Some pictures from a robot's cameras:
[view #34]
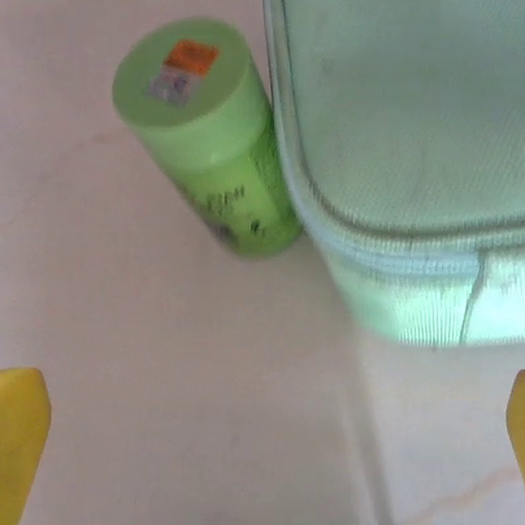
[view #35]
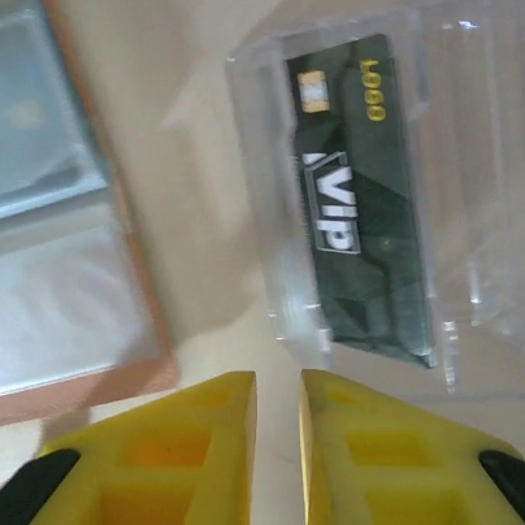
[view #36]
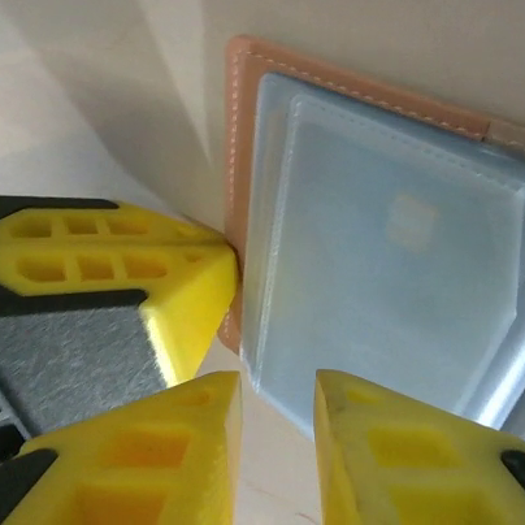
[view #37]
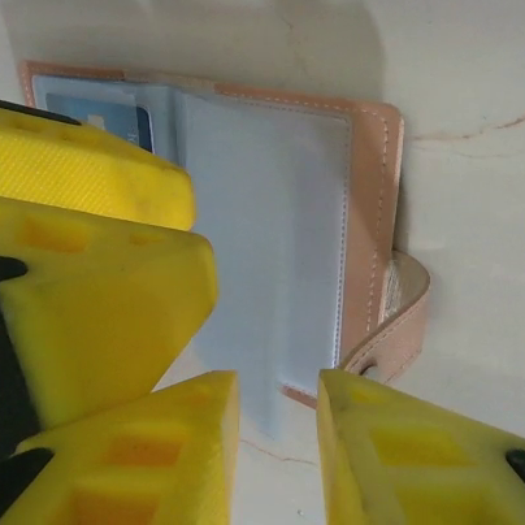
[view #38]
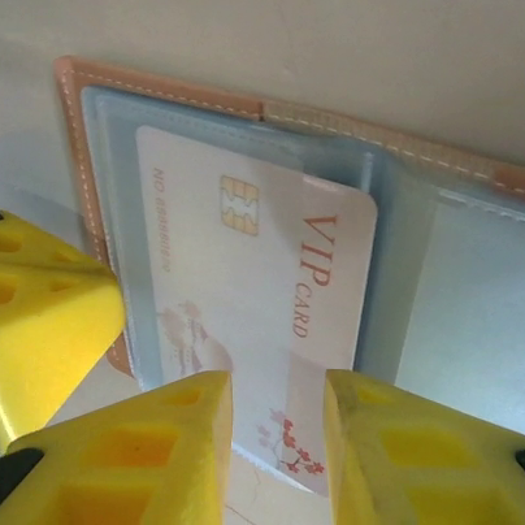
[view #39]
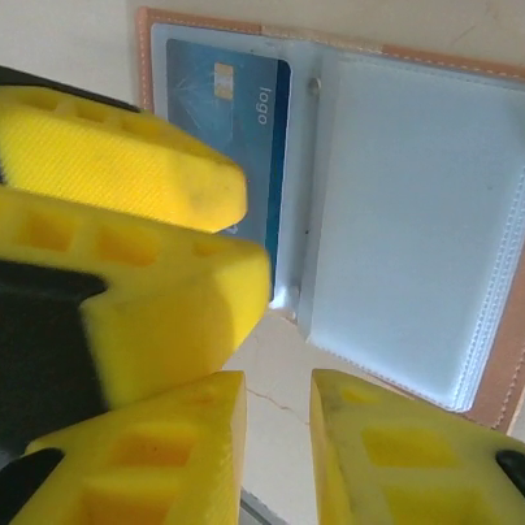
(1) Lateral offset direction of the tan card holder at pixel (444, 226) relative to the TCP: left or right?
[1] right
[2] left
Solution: 1
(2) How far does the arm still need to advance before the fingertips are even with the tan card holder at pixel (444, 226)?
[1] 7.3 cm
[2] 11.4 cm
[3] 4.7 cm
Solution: 3
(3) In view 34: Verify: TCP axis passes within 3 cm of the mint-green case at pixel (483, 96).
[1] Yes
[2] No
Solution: 2
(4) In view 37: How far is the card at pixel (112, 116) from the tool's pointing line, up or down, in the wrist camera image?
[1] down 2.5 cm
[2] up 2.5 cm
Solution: 2
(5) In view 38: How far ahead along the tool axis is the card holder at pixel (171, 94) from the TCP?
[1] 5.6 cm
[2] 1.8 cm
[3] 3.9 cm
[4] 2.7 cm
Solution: 3
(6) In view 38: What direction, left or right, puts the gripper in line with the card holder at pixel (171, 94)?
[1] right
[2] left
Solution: 2
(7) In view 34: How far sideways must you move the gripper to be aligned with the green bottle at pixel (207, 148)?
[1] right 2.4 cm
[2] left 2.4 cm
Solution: 2
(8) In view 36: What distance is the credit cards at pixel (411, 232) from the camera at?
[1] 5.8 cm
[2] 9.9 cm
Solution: 2
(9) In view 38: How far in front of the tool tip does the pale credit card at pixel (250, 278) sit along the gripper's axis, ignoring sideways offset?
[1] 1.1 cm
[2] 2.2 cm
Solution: 2
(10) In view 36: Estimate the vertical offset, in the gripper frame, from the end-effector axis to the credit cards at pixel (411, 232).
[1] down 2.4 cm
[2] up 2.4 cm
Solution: 2
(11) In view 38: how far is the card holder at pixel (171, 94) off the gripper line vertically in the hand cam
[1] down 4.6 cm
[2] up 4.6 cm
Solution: 2
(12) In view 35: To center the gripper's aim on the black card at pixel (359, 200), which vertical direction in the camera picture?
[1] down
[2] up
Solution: 2
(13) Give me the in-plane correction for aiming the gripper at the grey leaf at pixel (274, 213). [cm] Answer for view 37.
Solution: left 0.1 cm, up 0.0 cm
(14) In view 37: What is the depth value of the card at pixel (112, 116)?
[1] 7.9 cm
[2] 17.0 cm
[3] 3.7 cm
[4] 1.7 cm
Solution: 2
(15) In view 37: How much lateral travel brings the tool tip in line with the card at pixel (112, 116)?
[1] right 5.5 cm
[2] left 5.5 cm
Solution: 2
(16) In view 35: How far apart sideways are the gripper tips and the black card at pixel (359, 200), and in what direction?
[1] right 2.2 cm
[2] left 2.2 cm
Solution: 1
